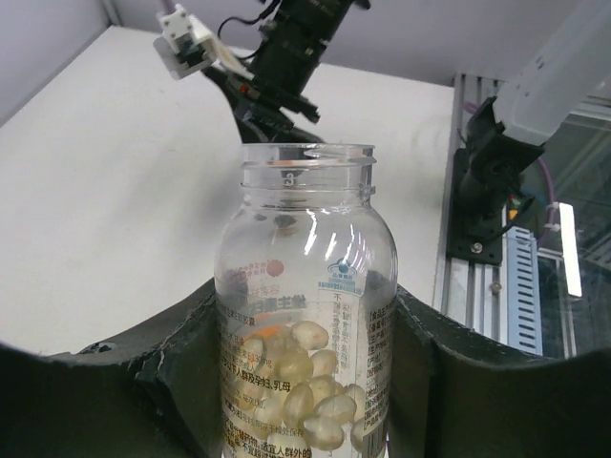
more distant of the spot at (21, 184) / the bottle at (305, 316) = spot at (21, 184)
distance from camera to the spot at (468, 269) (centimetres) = 47.7
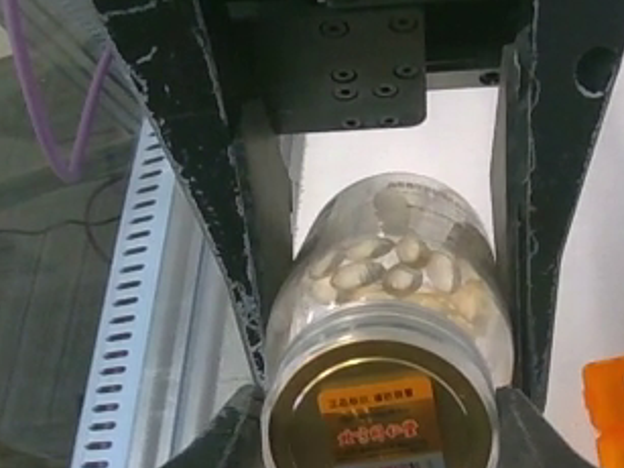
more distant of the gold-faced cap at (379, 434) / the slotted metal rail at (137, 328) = slotted metal rail
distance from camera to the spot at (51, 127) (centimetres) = 59.4
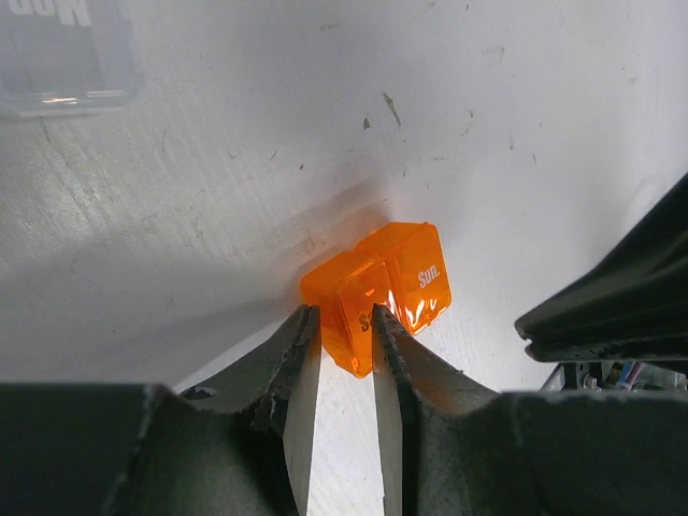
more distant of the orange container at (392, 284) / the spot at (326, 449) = spot at (326, 449)
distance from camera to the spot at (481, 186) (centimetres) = 22.4
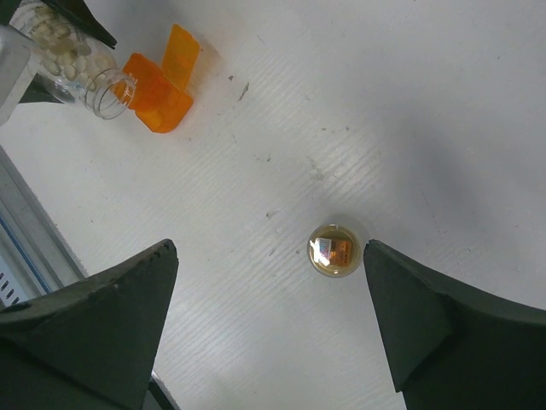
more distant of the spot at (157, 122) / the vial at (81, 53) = spot at (157, 122)
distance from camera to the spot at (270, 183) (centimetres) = 25.9
